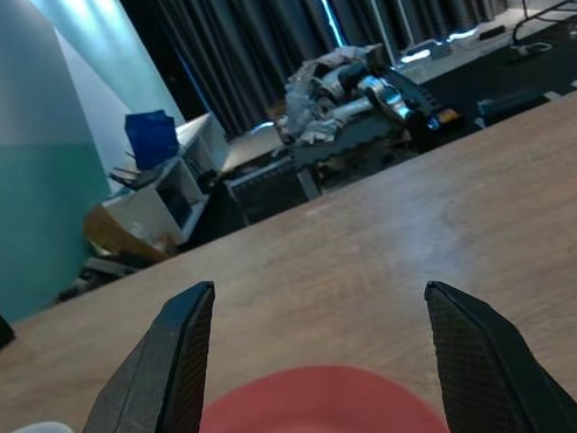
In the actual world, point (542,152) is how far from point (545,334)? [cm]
24.0 centimetres
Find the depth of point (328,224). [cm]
53.3 centimetres
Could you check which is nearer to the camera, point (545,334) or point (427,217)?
point (545,334)
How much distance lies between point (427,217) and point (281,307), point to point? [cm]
16.3 centimetres
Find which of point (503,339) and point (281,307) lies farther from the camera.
point (281,307)
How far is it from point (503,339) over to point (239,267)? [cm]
47.4 centimetres
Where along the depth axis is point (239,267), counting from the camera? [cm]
54.5 centimetres
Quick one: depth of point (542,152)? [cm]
46.0 centimetres
